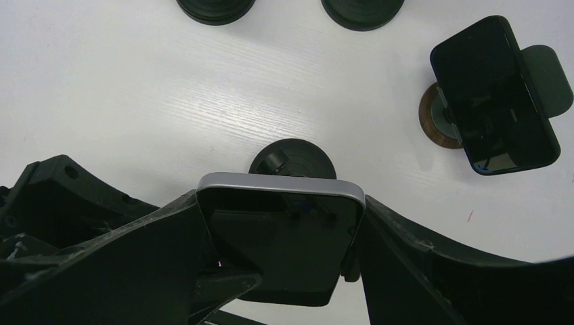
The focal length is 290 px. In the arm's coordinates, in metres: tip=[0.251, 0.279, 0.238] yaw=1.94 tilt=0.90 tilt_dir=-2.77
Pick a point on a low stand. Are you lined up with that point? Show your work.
Low stand: pixel (541, 57)
Spot straight below the gripper: (279, 196)
Error right in the picture ≈ 0.230 m
Error up in the picture ≈ 0.115 m
Picture right, in the arm's axes = (cos(yaw), sin(yaw)) = (cos(1.94), sin(1.94)) = (-0.361, 0.933)
Picture up, in the arm's axes = (-sin(yaw), cos(yaw)) = (-0.933, -0.361)
Move = error right · picture right + error up · picture up = 0.230 · (-0.361, 0.933) + 0.115 · (-0.933, -0.361) = (-0.190, 0.173) m
Target = tip + move = (0.251, 0.279) + (-0.190, 0.173) = (0.061, 0.452) m
Length of the move = √((-0.190)² + 0.173²) = 0.257 m
Lined up (within 0.02 m)? 0.257 ≥ 0.02, so no
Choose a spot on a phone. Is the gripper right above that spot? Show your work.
Phone: pixel (495, 108)
Spot straight below the gripper: (279, 196)
Error right in the picture ≈ 0.211 m
Error up in the picture ≈ 0.075 m
Picture right, in the arm's axes = (cos(yaw), sin(yaw)) = (cos(1.94), sin(1.94)) = (-0.361, 0.933)
Picture up, in the arm's axes = (-sin(yaw), cos(yaw)) = (-0.933, -0.361)
Move = error right · picture right + error up · picture up = 0.211 · (-0.361, 0.933) + 0.075 · (-0.933, -0.361) = (-0.146, 0.170) m
Target = tip + move = (0.251, 0.279) + (-0.146, 0.170) = (0.105, 0.449) m
Length of the move = √((-0.146)² + 0.170²) = 0.224 m
Lined up (within 0.02 m)? 0.224 ≥ 0.02, so no
